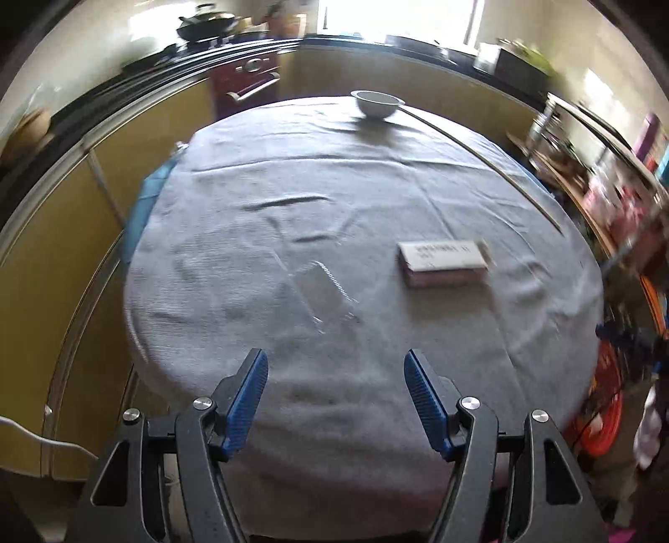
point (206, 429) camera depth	66 mm.
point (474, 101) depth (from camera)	1077 mm.
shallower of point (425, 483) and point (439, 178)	Point (425, 483).
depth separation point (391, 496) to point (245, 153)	229 mm.
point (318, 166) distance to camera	363 mm.
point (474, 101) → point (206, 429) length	1788 mm.
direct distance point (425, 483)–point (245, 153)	497 mm.
